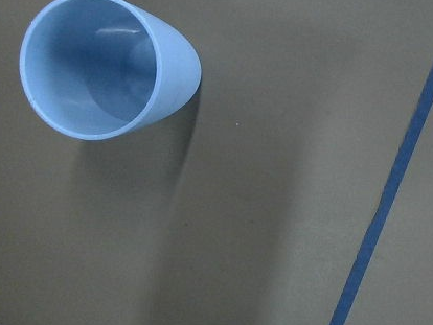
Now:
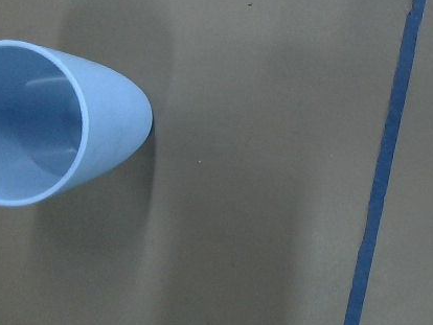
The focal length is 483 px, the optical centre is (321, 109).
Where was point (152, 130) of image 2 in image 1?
[198, 89]
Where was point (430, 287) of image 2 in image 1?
[426, 271]
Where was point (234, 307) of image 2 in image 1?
[248, 259]
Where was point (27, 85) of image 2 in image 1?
[97, 32]
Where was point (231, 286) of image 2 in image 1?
[248, 240]
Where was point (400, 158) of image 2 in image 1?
[419, 152]
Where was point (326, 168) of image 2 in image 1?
[351, 150]
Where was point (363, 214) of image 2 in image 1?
[377, 196]
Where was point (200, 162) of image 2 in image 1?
[237, 125]
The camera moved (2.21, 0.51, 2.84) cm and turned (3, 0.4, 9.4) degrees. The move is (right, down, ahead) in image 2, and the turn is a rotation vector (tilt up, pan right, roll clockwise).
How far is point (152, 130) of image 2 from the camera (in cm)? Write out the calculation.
In image 1: (198, 89)
Lens distortion: small
With the camera's turn undone = (198, 89) rotated by (-3, -0.4, -9.4) degrees = (195, 135)
Disparity in x = 195 - 152 = 43 px
Pixels from centre = 195 - 321 = -126 px
Depth = (focal length * move right - pixels from centre * move ahead) / disparity = (483 * 2.21 - (-126) * 2.84) / 43 = (1067.43 - (-357.84)) / 43 = 1425.27 / 43 = 33.1 cm
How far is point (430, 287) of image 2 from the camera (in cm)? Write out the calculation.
In image 1: (426, 271)
Lens distortion: small
With the camera's turn undone = (426, 271) rotated by (-3, -0.4, -9.4) degrees = (452, 280)
Disparity in x = 452 - 430 = 22 px
Pixels from centre = 452 - 321 = 131 px
Depth = (focal length * move right - pixels from centre * move ahead) / disparity = (483 * 2.21 - 131 * 2.84) / 22 = (1067.43 - 372.04) / 22 = 695.39 / 22 = 31.6 cm
